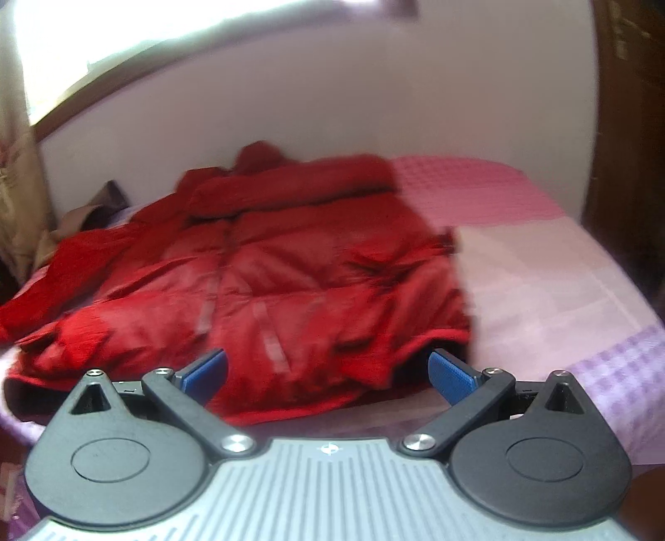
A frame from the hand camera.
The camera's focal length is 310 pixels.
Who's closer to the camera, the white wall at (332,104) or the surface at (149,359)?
Of the surface at (149,359) and the white wall at (332,104), the one nearer the lens is the surface at (149,359).
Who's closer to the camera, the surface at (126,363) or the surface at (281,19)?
Of the surface at (281,19) and the surface at (126,363), the one nearer the lens is the surface at (126,363).
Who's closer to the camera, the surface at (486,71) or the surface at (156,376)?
Of the surface at (156,376) and the surface at (486,71), the one nearer the lens is the surface at (156,376).
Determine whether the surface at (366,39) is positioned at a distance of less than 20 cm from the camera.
no
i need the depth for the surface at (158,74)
In this image, the depth of the surface at (158,74) is roughly 47.5 cm.
